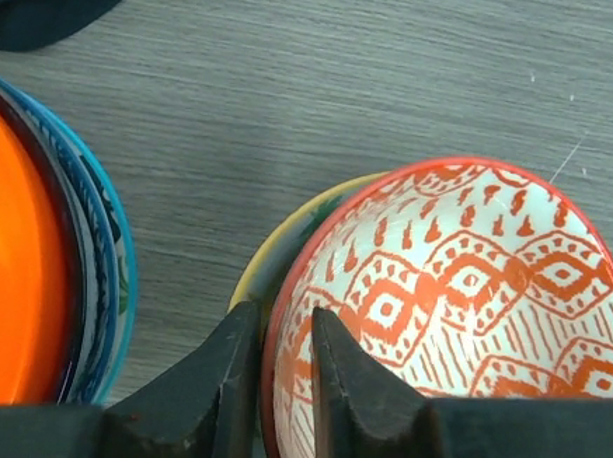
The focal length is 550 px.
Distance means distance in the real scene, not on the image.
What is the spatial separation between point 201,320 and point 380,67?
0.134 metres

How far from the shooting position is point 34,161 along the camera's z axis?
0.347ft

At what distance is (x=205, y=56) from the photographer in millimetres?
234

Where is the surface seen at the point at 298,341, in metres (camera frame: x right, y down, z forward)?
(-0.002, 0.030, 0.144)

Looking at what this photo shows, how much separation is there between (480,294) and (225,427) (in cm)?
10.1

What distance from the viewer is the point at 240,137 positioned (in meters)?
0.232

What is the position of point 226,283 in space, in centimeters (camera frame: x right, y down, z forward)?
(-3.3, 2.2, 22.3)

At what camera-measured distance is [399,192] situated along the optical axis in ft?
0.496

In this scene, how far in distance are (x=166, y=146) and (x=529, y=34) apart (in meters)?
0.174

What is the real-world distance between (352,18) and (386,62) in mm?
24

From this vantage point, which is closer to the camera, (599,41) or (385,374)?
(385,374)

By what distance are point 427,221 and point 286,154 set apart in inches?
3.62

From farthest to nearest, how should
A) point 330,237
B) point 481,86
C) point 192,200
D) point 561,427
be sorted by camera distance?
point 481,86, point 192,200, point 330,237, point 561,427

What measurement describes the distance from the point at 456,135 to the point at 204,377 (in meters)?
0.189

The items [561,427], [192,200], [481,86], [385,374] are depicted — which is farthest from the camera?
[481,86]

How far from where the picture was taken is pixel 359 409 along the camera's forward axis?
0.257ft

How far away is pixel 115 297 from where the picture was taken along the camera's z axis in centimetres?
12.7

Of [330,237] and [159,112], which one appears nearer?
[330,237]

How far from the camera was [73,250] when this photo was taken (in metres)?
0.106

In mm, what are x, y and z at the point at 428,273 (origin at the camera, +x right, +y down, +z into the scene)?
(36, 13, 162)

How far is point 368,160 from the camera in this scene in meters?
0.240

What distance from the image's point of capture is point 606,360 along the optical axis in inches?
6.19
